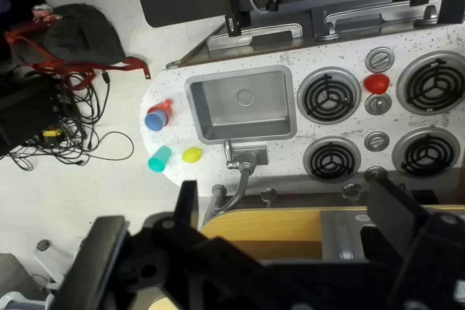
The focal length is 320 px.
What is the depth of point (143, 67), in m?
1.336
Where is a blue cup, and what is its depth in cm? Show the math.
Location: (158, 159)
Opposite edges: (153, 171), (165, 146)
Size in the image = √((165 − 153)² + (171 − 146)²) = 28 px
Physical size ≈ 7.5 cm
Depth = focal length × physical size ÷ size in the image = 320 × 7.5 ÷ 28 = 85.7 cm
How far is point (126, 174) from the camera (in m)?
1.674
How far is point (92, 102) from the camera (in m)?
1.497
